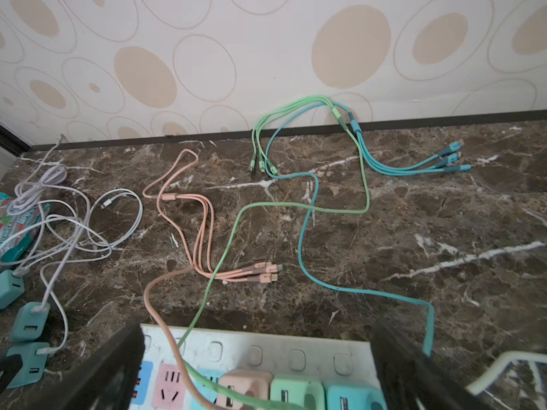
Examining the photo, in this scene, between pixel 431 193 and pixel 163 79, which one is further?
pixel 163 79

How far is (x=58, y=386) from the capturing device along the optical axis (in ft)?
0.197

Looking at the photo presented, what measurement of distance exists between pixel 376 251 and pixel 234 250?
180 millimetres

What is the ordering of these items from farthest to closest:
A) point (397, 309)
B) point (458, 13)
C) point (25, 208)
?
point (25, 208)
point (458, 13)
point (397, 309)

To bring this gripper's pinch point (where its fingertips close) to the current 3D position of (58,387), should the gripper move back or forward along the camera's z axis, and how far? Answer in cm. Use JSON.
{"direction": "back", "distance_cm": 3.5}

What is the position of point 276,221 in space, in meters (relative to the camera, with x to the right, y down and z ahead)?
(0.003, 0.021, 0.327)

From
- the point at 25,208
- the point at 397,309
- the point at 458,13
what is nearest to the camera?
the point at 397,309

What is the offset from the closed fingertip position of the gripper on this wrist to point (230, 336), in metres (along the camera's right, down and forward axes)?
(-0.038, 0.078, 0.143)

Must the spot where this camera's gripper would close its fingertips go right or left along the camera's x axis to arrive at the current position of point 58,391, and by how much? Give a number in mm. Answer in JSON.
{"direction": "left", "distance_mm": 50}

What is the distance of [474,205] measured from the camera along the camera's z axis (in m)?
0.300

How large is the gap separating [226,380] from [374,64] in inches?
15.96

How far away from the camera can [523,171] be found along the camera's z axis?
31.2 centimetres

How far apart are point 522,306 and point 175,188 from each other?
1.486 feet

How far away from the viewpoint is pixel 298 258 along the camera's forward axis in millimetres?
297

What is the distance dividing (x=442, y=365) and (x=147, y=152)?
1.698ft

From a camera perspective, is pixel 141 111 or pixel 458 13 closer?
pixel 458 13

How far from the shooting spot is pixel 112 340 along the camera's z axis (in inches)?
3.03

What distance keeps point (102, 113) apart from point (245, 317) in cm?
47.7

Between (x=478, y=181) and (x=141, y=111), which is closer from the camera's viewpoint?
(x=478, y=181)

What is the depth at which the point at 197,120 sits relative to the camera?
44.9 cm

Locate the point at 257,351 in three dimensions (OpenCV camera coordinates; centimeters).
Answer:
(-1.7, 13.6, 22.8)

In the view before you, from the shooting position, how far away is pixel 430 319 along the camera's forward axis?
0.250 metres

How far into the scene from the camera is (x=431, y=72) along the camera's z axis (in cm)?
34.7

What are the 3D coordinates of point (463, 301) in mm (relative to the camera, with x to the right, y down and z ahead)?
(196, 94, 254)

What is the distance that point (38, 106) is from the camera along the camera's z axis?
446 mm

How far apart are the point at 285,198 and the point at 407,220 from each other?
0.518 feet

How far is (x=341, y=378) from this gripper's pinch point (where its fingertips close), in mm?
165
